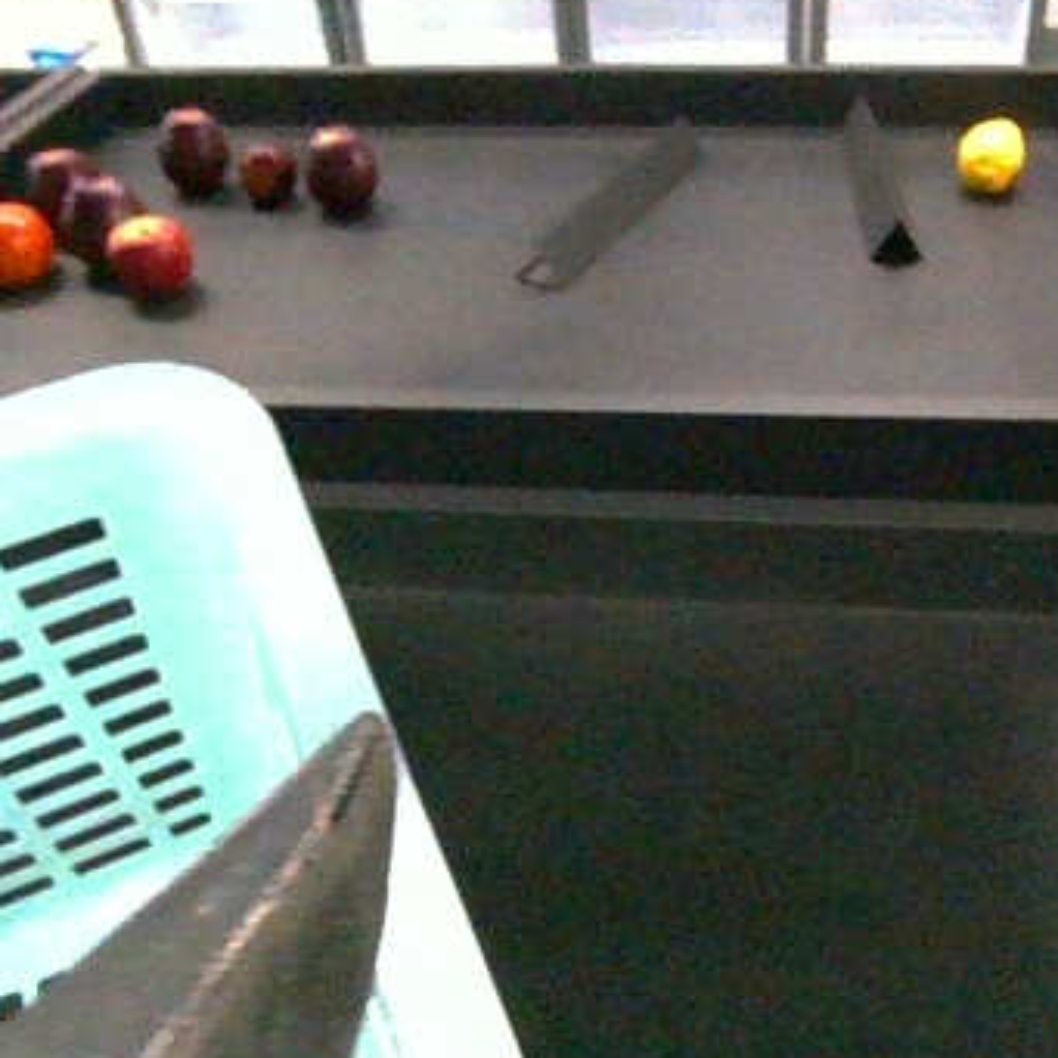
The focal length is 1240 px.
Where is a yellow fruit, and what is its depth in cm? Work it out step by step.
Location: (988, 159)
Opposite edges: (992, 119), (992, 200)
Size in pixels = 200 − 119 = 81 px
Actual size ≈ 8.8 cm
Depth = focal length × actual size / size in pixels = 1240 × 8.8 / 81 = 134.7 cm
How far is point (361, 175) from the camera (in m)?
1.261
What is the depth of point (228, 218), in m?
1.274
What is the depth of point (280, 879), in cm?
7.7
